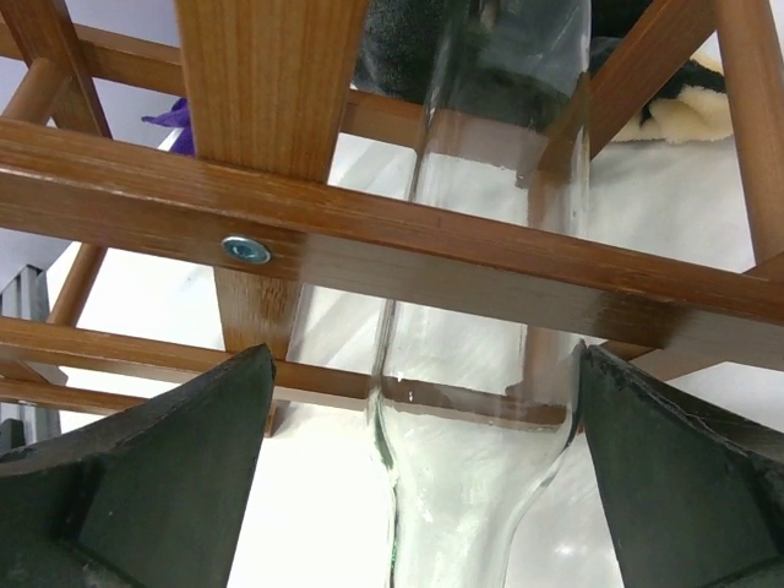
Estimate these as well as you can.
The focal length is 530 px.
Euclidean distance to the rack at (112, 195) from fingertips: 0.091 metres
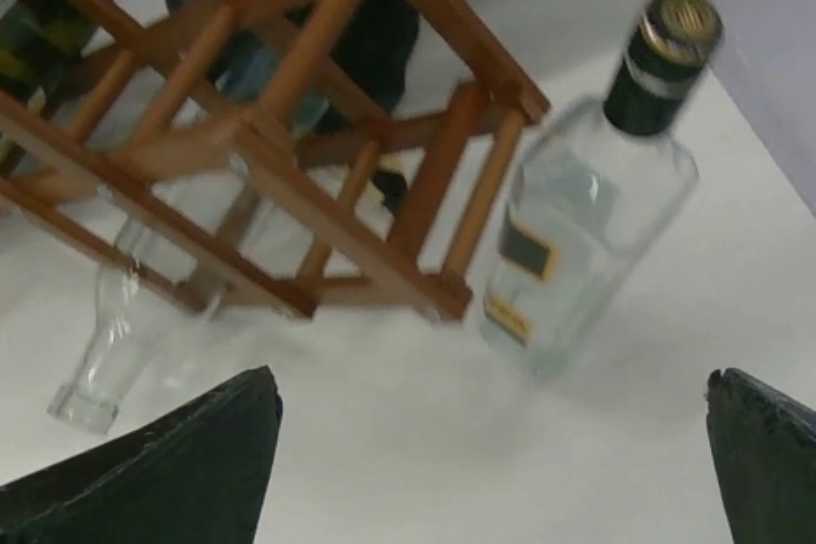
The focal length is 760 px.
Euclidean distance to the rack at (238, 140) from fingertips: 0.158 metres
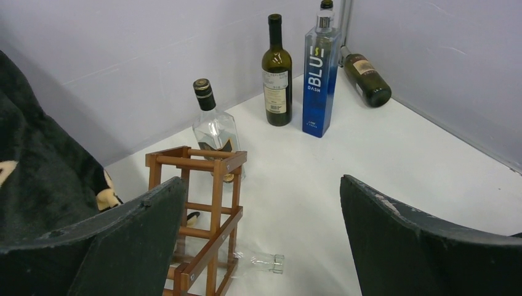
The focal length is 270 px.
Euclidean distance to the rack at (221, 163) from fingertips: 0.241 metres
